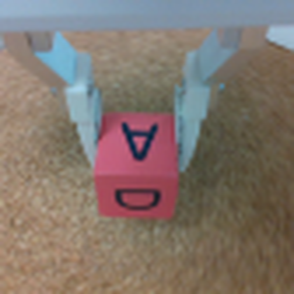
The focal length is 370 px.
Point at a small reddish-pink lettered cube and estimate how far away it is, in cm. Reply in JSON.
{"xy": [138, 176], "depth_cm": 16.0}
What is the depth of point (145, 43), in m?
0.310
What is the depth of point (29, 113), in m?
0.270
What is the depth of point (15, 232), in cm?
21.6
